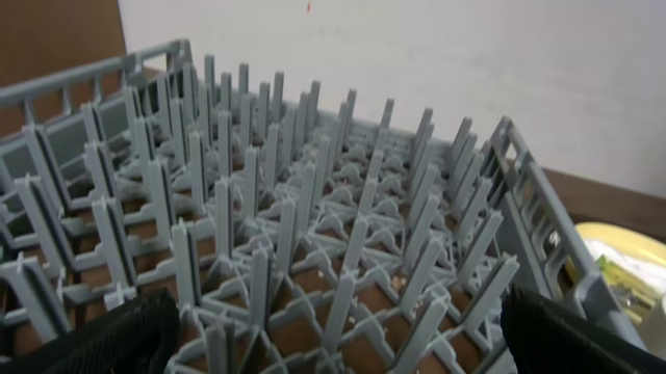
> how far past the surface at (x=106, y=216) is the surface at (x=188, y=323), depth-wise
(in centimetres) Tell me briefly.
by 3.4 cm
> Looking at this photo, is the surface at (x=167, y=75) or the surface at (x=324, y=323) farther from where the picture was taken? Answer in a sentence.
The surface at (x=167, y=75) sits farther back.
> How far from the camera would you say the surface at (x=377, y=349) is in centimetres? Tell me briefly.
Estimated at 25.8 cm.
> Say the depth of the surface at (x=275, y=247). (in centimetres) Answer in a sentence.
I'd estimate 30.7 cm.
> From this vantage point, how far off is the surface at (x=375, y=235) in centimetres? Answer in a sentence.
I'd estimate 34.6 cm.
> Distance of the surface at (x=375, y=235) relative to the surface at (x=188, y=323) in centimetres? Answer in a sentence.
The distance is about 18.6 cm.
> Report the point-to-point distance between the surface at (x=377, y=349) and the surface at (x=167, y=75). (in centimetres) Answer in a sentence.
The distance is about 44.3 cm.
